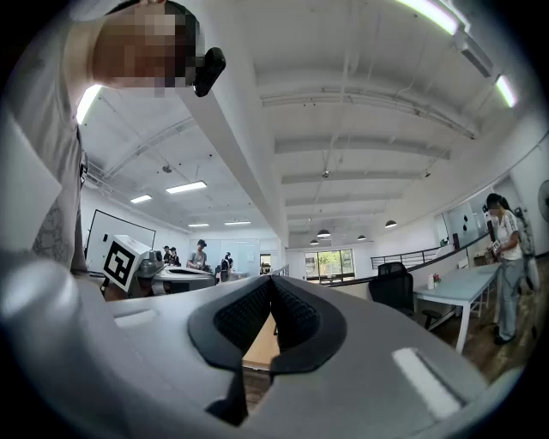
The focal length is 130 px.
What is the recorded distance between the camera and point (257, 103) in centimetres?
147.8

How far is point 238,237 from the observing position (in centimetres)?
648.1

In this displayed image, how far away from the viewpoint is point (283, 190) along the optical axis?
4764mm

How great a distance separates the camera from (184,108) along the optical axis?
4.941 ft

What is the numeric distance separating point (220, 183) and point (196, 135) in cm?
193.9

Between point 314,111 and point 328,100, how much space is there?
18.06 inches

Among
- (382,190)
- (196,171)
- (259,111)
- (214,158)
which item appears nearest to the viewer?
(259,111)

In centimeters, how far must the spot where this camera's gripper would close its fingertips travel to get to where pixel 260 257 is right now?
641.1

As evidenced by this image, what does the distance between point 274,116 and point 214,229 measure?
20.070 ft

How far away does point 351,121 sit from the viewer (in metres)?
2.046

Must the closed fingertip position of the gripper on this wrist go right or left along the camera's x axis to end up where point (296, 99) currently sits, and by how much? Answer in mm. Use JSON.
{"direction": "right", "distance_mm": 348}

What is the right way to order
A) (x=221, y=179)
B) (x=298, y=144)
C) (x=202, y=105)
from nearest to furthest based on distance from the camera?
(x=202, y=105) → (x=298, y=144) → (x=221, y=179)

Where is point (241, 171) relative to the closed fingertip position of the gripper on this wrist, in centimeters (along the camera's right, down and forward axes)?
(-33.6, -51.8, 120.6)

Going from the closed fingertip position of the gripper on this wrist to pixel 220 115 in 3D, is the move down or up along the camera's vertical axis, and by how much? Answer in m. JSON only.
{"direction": "up", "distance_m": 0.741}

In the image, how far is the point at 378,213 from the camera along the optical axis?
19.442 ft

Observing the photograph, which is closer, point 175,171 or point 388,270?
point 388,270

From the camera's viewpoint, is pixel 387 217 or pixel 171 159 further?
pixel 387 217

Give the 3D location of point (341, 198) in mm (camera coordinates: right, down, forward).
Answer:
(2928, -709, 5202)

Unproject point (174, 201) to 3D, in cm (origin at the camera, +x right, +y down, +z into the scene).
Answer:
(-449.7, -62.6, 502.6)

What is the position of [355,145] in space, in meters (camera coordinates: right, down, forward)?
(1.883, -1.607, 2.496)

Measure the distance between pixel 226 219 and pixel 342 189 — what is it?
5.765 metres

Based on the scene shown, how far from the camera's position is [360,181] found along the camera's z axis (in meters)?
4.101

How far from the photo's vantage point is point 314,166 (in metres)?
3.605

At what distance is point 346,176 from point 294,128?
2.528 m

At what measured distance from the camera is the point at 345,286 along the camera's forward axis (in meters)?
1.164

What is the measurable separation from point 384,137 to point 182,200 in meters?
7.321

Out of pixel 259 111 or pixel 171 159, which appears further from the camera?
pixel 171 159
